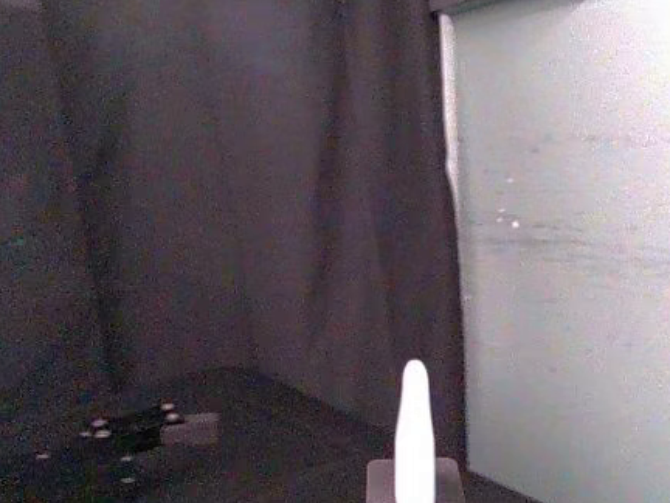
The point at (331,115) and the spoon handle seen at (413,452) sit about 29.1 inches from each other.
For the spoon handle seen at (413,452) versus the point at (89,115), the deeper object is the point at (89,115).
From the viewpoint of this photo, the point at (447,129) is 34.2 inches away.
